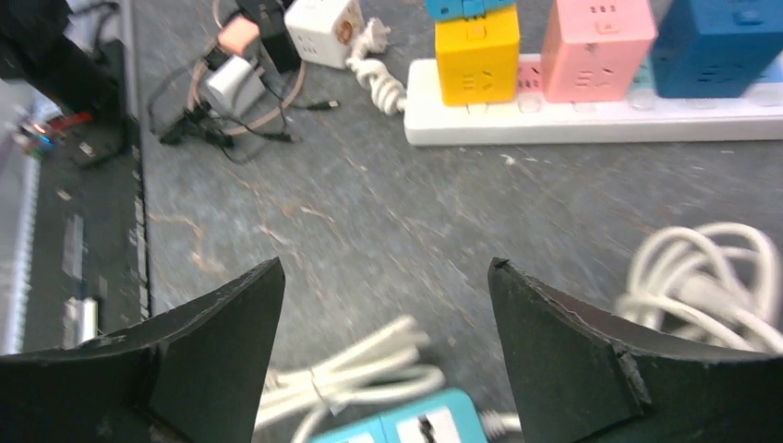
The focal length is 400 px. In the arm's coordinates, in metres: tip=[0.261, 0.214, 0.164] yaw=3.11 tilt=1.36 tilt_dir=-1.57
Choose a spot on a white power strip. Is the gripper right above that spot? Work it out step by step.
White power strip: at (525, 120)
Spot straight below the gripper: (412, 326)
Offset right in the image ≈ 0.094 m
Offset up in the image ≈ 0.164 m
Image right, in the arm's axes = (cos(yaw), sin(yaw)) = (cos(3.11), sin(3.11)) = (-1.000, 0.032)
Image up, in the arm's axes = (-sin(yaw), cos(yaw)) = (-0.032, -1.000)
Move = offset right · image right + offset up · image up = 0.094 · (-1.000, 0.032) + 0.164 · (-0.032, -1.000) = (-0.099, -0.161) m
Target = tip + move = (0.261, 0.214) + (-0.099, -0.161) = (0.162, 0.053) m
Distance to move = √((-0.099)² + (-0.161)²) = 0.189 m
Lined up (within 0.02 m)? 0.189 ≥ 0.02, so no
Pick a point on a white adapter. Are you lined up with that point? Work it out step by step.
White adapter: at (324, 22)
Spot straight below the gripper: (412, 326)
Offset right in the image ≈ -0.075 m
Offset up in the image ≈ 0.288 m
Image right, in the arm's axes = (cos(yaw), sin(yaw)) = (cos(3.11), sin(3.11)) = (-1.000, 0.032)
Image up, in the arm's axes = (-sin(yaw), cos(yaw)) = (-0.032, -1.000)
Move = offset right · image right + offset up · image up = -0.075 · (-1.000, 0.032) + 0.288 · (-0.032, -1.000) = (0.066, -0.290) m
Target = tip + move = (0.261, 0.214) + (0.066, -0.290) = (0.327, -0.076) m
Distance to move = √(0.066² + (-0.290)²) = 0.297 m
Lined up (within 0.02 m)? 0.297 ≥ 0.02, so no
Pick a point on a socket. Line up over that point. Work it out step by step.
Socket: at (602, 32)
Spot straight below the gripper: (412, 326)
Offset right in the image ≈ 0.137 m
Offset up in the image ≈ 0.180 m
Image right, in the arm's axes = (cos(yaw), sin(yaw)) = (cos(3.11), sin(3.11)) = (-1.000, 0.032)
Image up, in the arm's axes = (-sin(yaw), cos(yaw)) = (-0.032, -1.000)
Move = offset right · image right + offset up · image up = 0.137 · (-1.000, 0.032) + 0.180 · (-0.032, -1.000) = (-0.143, -0.176) m
Target = tip + move = (0.261, 0.214) + (-0.143, -0.176) = (0.118, 0.038) m
Distance to move = √((-0.143)² + (-0.176)²) = 0.227 m
Already lined up (within 0.02 m)? 0.227 ≥ 0.02, so no
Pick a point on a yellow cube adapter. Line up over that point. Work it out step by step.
Yellow cube adapter: at (476, 41)
Spot straight below the gripper: (412, 326)
Offset right in the image ≈ 0.055 m
Offset up in the image ≈ 0.187 m
Image right, in the arm's axes = (cos(yaw), sin(yaw)) = (cos(3.11), sin(3.11)) = (-1.000, 0.032)
Image up, in the arm's axes = (-sin(yaw), cos(yaw)) = (-0.032, -1.000)
Move = offset right · image right + offset up · image up = 0.055 · (-1.000, 0.032) + 0.187 · (-0.032, -1.000) = (-0.061, -0.185) m
Target = tip + move = (0.261, 0.214) + (-0.061, -0.185) = (0.200, 0.029) m
Distance to move = √((-0.061)² + (-0.185)²) = 0.195 m
Already lined up (within 0.02 m)? 0.195 ≥ 0.02, so no
